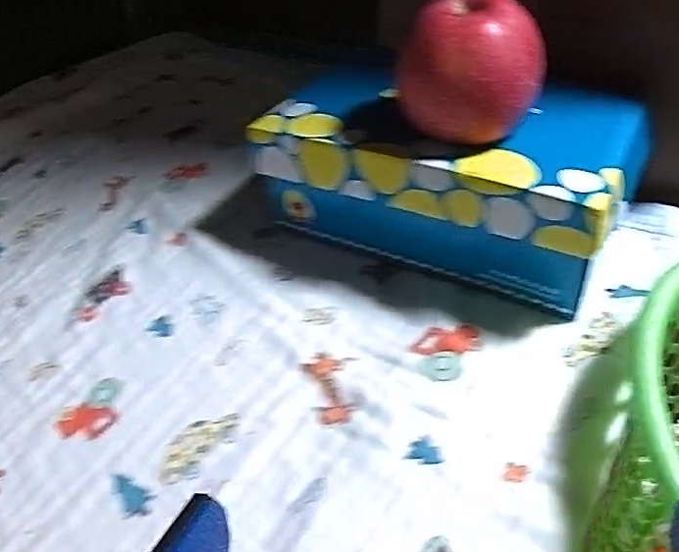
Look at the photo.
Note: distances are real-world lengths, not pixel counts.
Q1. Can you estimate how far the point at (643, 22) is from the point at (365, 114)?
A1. 19.8 cm

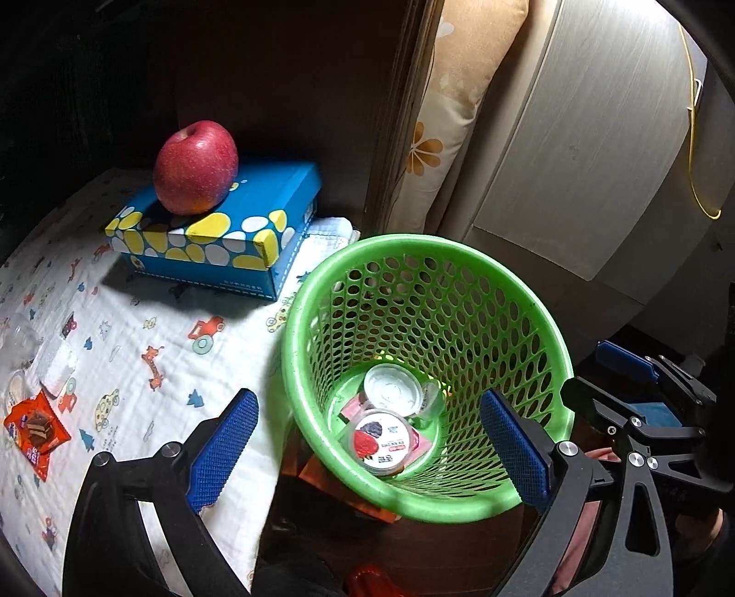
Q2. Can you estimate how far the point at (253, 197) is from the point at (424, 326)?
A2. 27.0 cm

